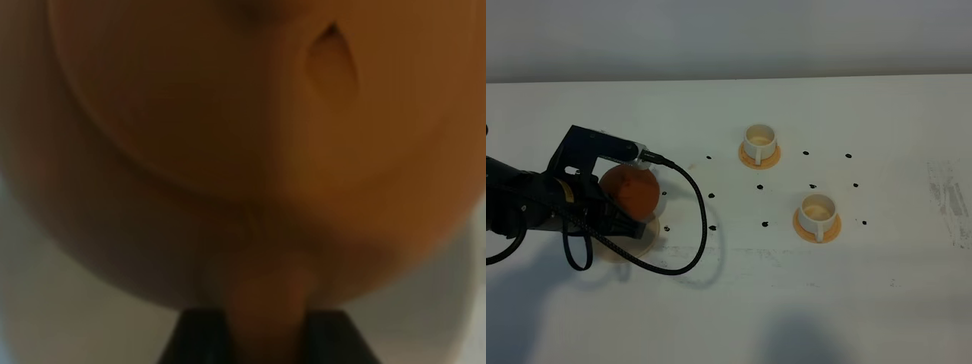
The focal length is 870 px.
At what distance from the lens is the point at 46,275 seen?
20.1 cm

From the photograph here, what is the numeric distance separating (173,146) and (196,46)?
1.3 centimetres

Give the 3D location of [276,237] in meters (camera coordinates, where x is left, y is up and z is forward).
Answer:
(-0.004, -0.007, 0.108)

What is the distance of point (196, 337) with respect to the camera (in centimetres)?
9.6

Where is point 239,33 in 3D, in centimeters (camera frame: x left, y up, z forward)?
(0.0, 1.8, 10.4)

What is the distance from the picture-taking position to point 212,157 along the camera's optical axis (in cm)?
10.6

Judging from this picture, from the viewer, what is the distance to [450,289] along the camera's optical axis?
0.659 ft

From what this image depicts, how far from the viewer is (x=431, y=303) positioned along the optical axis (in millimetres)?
200

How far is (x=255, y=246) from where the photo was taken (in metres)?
0.108

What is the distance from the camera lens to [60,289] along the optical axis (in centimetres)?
20.1

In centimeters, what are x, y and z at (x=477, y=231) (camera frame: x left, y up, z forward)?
(-5.5, -1.2, 20.5)

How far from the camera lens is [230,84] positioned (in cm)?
10.5

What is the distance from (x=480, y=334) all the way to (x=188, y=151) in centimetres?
12.2

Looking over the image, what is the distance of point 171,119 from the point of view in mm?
105
